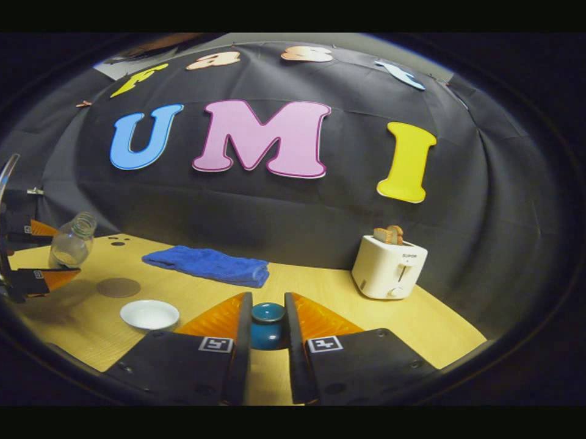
Q1. Compute the depth of the spot at pixel (x=227, y=138) in camera coordinates. I need it in m.
A1. about 0.442 m

Q2. Is the spot at pixel (x=214, y=185) more than 0.2 m from where the picture was taken? (yes/no)
A2. yes

Q3. So how far away from us is the spot at pixel (x=227, y=316) in this picture (m)?
A3. about 0.091 m

